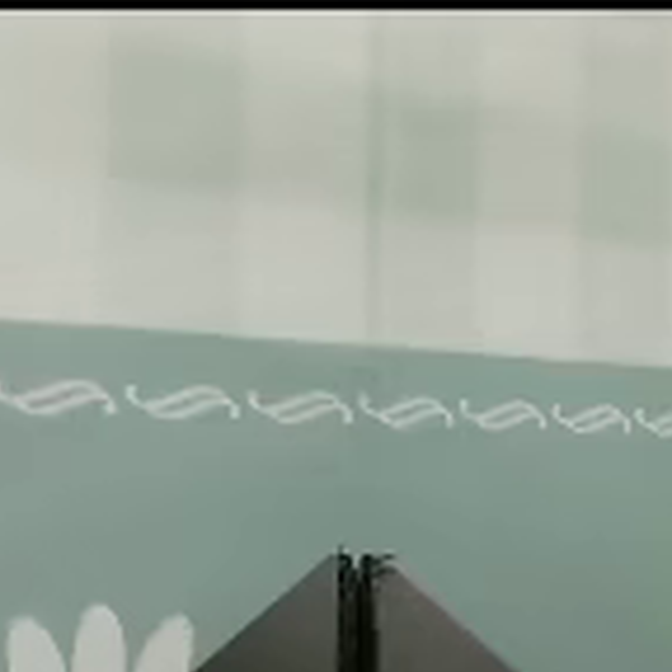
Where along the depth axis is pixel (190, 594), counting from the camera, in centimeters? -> approx. 30.1 centimeters
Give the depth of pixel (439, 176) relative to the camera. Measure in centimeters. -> approx. 35.0 centimeters
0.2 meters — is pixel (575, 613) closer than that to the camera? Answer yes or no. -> no
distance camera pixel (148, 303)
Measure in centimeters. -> approx. 30.6 centimeters
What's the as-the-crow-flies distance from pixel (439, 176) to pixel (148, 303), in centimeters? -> approx. 10.1 centimeters
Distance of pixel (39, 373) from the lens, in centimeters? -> approx. 29.2 centimeters
